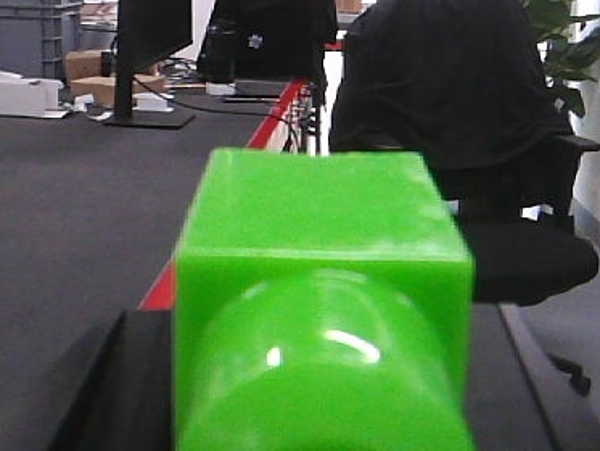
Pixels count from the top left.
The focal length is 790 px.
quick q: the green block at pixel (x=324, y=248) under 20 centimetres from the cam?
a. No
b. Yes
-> b
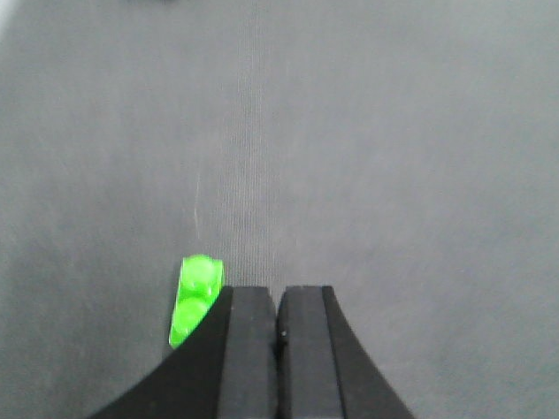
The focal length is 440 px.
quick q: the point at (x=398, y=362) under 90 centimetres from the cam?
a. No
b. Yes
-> b
